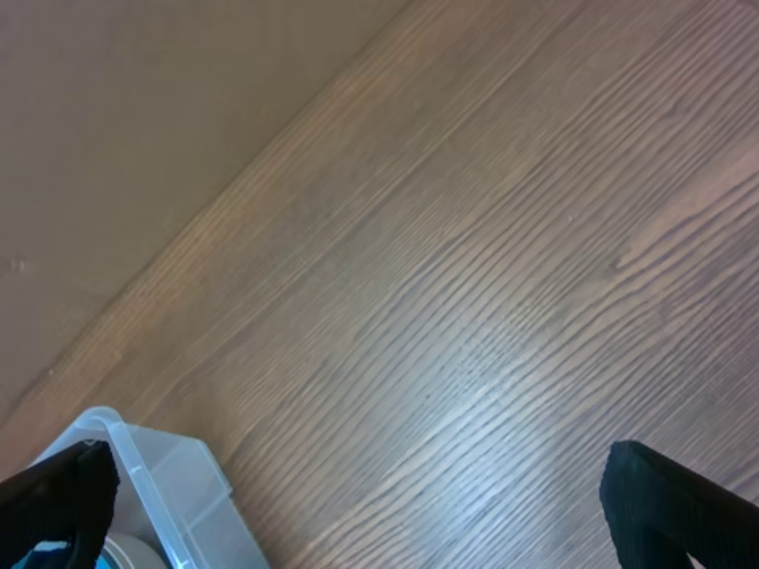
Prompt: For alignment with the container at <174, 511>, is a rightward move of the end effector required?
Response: No

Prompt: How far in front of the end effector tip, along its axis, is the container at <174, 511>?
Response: Ignoring sideways offset, the container at <174, 511> is ahead of the fingertips along the gripper's pointing direction by 20.5 centimeters.

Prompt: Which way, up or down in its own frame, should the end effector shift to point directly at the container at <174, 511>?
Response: For pointing at the container at <174, 511>, the required vertical shift in the gripper frame is down.

